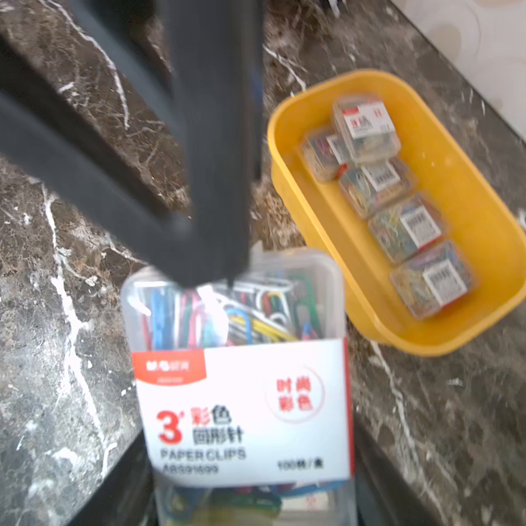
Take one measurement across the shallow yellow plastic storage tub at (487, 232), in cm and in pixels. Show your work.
True size ≈ 24.5 cm
Edge pixels: (311, 88), (477, 335)
Size in pixels = √((477 - 311)² + (335 - 88)²) = 298 px
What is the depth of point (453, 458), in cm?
25.9
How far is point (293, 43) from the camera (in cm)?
38.9
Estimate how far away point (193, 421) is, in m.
0.069
